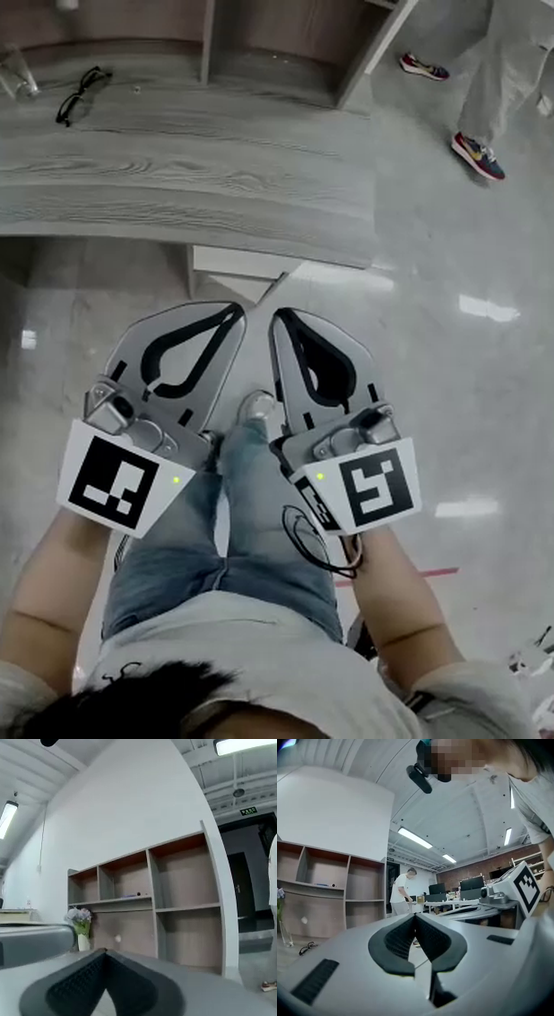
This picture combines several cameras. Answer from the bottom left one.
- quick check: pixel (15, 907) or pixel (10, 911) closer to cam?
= pixel (10, 911)
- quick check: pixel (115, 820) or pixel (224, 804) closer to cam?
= pixel (115, 820)
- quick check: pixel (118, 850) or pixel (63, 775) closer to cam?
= pixel (118, 850)
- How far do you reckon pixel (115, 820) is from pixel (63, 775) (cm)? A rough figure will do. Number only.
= 149
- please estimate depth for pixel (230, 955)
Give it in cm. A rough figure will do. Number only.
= 49
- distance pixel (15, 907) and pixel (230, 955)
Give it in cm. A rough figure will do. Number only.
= 324
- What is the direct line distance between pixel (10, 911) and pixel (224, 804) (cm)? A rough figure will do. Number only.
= 385
